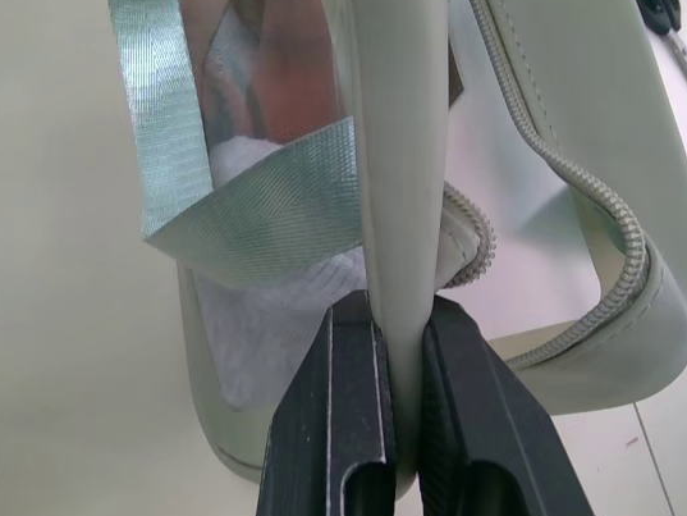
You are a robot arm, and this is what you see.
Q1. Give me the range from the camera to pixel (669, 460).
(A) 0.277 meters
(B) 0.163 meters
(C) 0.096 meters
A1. A

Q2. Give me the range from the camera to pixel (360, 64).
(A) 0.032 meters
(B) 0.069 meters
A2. B

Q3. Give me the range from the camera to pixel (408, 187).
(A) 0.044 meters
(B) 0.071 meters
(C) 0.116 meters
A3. B

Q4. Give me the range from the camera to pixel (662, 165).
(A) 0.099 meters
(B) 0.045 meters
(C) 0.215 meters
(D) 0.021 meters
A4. A

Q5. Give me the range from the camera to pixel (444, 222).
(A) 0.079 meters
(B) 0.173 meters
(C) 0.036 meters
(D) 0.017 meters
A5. A

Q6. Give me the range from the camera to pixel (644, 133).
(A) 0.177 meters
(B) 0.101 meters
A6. B

